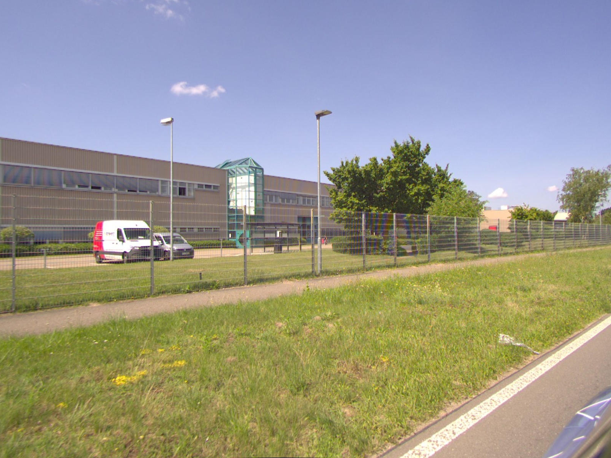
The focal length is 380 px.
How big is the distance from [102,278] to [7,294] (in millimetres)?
1961

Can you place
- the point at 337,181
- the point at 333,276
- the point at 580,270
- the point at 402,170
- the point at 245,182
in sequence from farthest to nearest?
the point at 245,182 → the point at 337,181 → the point at 402,170 → the point at 580,270 → the point at 333,276

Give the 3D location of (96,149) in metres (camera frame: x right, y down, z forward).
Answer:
(-21.58, -7.87, 37.82)

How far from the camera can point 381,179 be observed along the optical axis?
27.9 meters

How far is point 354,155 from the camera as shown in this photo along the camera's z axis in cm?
3115

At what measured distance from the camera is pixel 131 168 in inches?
1602

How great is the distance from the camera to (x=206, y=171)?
4800cm

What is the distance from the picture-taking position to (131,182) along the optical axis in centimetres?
4059

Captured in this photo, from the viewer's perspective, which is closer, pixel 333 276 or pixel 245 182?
pixel 333 276

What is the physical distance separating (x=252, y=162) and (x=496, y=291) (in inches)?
1737

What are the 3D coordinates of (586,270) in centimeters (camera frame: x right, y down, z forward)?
(964, 136, 1362)

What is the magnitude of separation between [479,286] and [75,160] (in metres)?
38.8

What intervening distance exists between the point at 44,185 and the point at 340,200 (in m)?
27.9

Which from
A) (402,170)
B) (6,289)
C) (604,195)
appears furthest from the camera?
(604,195)

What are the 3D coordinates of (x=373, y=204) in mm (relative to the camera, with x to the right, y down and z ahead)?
(5004, -1799, 28377)

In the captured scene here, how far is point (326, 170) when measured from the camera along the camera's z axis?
3058 centimetres

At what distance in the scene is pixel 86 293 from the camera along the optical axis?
779 centimetres

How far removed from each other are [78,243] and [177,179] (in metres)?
13.4

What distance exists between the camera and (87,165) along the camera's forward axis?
37.2 metres

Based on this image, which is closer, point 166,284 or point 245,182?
point 166,284

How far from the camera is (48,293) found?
7624mm

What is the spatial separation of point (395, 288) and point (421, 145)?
20429mm

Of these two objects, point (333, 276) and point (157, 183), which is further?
point (157, 183)
